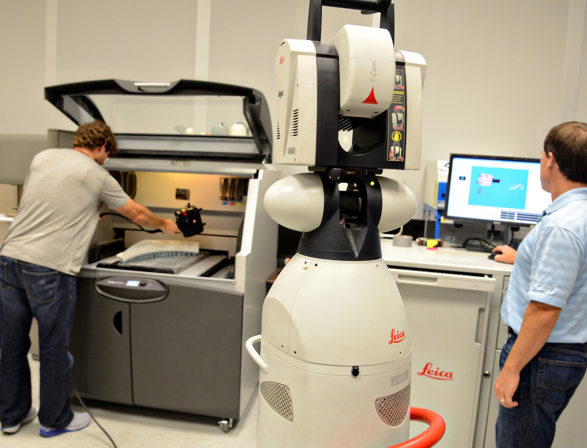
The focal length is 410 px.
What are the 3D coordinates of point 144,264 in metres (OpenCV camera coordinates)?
(-0.81, 0.22, 2.24)

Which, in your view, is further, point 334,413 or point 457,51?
point 457,51

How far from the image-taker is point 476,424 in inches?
70.3

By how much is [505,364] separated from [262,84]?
2.38 m

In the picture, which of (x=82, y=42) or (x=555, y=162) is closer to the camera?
(x=555, y=162)

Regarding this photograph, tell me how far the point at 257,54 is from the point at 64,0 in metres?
1.60

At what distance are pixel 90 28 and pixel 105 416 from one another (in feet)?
9.01

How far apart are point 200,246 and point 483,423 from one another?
1845 millimetres

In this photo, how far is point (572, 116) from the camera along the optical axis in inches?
100

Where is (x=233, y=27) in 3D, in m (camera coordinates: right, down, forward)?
(-0.42, -1.40, 2.94)

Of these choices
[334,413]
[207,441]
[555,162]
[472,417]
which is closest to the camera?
[334,413]

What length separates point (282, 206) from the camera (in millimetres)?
845

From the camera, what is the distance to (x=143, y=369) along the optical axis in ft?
7.04

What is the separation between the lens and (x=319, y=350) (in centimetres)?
81

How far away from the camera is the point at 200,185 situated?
2635 millimetres

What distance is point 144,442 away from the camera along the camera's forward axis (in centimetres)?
207

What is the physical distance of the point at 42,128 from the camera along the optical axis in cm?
337

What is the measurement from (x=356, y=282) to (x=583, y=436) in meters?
1.61

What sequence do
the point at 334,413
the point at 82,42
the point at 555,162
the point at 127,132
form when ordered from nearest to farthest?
the point at 334,413, the point at 555,162, the point at 127,132, the point at 82,42

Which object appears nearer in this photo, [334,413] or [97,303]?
[334,413]

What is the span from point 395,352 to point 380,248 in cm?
23

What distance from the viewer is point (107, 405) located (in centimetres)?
236

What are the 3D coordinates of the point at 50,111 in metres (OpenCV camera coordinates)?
(-1.95, -0.90, 3.33)
